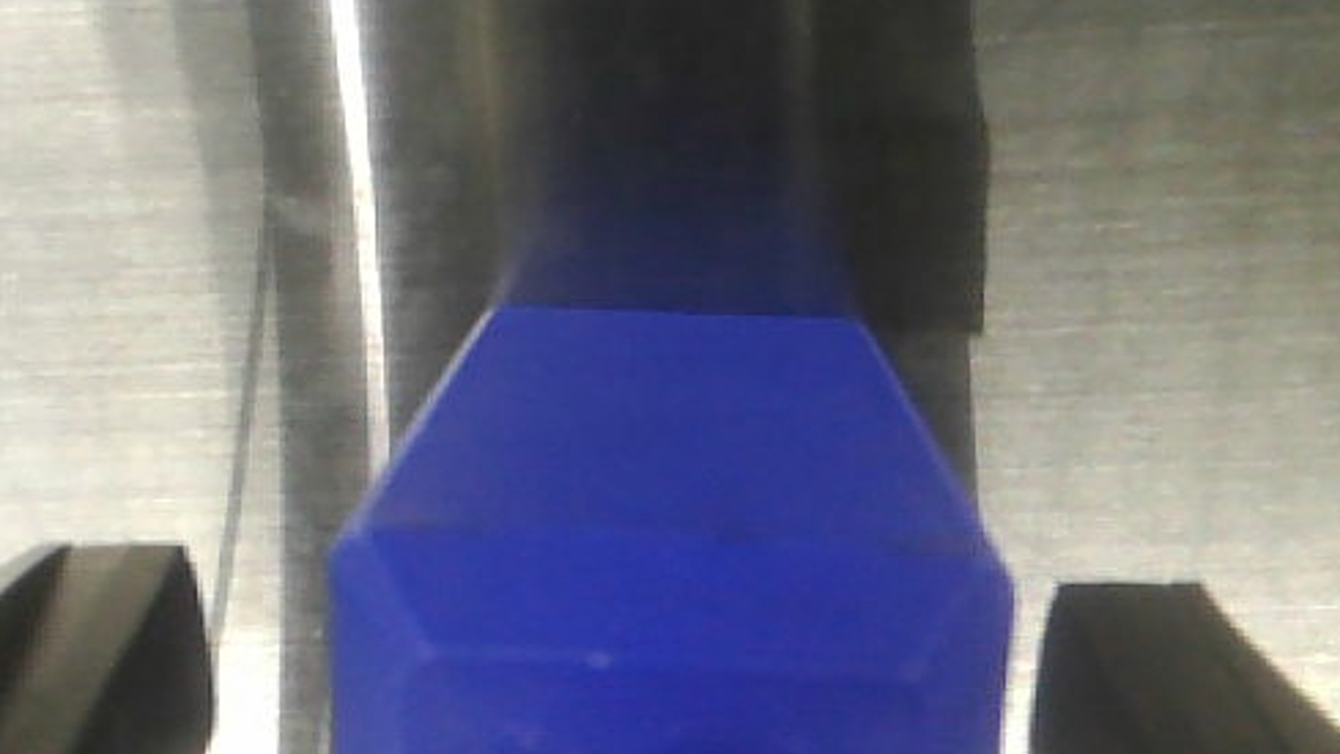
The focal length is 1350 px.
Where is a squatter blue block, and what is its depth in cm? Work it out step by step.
Location: (672, 590)
Edge pixels: (335, 695), (998, 695)
Span in the image = 998 - 335 = 663 px
True span ≈ 4.5 cm
Distance from the camera = focal length × true span / span in the image = 1350 × 4.5 / 663 = 9.2 cm
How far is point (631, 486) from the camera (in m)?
0.101
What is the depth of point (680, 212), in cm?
15.0
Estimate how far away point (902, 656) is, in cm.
8.6
